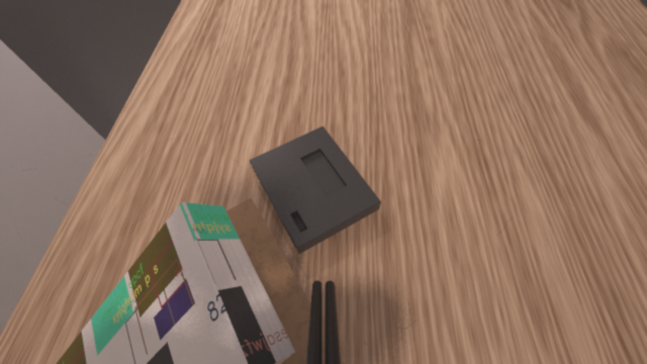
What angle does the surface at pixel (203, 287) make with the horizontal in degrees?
36°.
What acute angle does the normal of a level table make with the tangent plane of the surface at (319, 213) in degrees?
90°.
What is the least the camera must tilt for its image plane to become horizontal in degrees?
32°.
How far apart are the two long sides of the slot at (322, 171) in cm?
1.7 centimetres.
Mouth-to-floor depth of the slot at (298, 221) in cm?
0.9 centimetres.
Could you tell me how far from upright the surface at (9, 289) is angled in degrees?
0°.
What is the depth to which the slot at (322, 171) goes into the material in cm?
0.4 centimetres.
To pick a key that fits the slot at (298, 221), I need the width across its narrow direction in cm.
0.5 centimetres.
